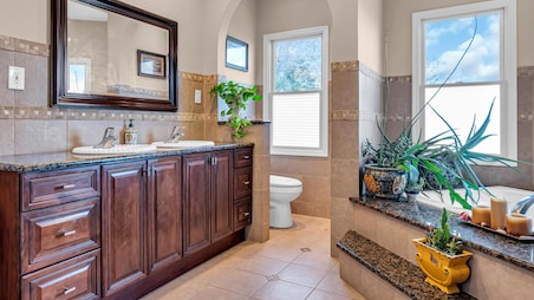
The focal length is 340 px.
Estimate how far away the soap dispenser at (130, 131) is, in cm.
235.5
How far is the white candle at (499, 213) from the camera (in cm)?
181.0
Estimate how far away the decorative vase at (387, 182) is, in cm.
247.1
